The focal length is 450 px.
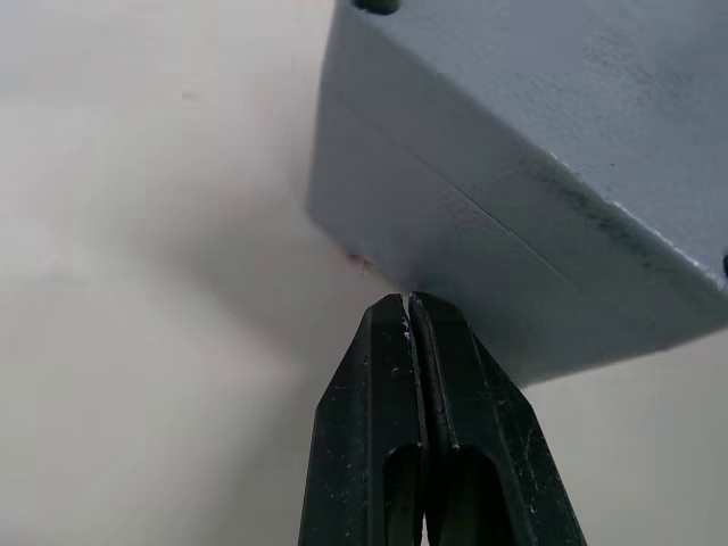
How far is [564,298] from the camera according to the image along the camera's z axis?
0.225 feet

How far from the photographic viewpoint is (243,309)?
9.8 centimetres

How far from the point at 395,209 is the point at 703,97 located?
0.05 meters

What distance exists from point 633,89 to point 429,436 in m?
0.06

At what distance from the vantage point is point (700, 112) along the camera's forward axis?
6.6cm

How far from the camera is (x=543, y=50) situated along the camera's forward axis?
0.06m

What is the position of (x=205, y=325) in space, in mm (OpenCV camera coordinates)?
(-34, 11, 95)

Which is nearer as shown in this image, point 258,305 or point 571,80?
point 571,80

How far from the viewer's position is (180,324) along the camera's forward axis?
9.4 cm

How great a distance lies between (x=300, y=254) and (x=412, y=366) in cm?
4.8

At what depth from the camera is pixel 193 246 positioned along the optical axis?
0.10 meters

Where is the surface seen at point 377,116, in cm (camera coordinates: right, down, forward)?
(0.2, -2.4, 6.8)

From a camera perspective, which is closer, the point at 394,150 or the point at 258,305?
the point at 394,150

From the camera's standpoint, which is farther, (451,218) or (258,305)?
(258,305)

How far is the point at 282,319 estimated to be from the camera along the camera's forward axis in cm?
9.9

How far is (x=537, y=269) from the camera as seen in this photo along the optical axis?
0.07 meters

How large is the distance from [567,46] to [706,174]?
27 millimetres

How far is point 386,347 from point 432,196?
2.5 cm

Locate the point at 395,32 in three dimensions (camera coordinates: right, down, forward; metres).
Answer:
(0.004, -0.032, 0.059)

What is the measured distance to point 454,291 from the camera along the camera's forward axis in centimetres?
8.6
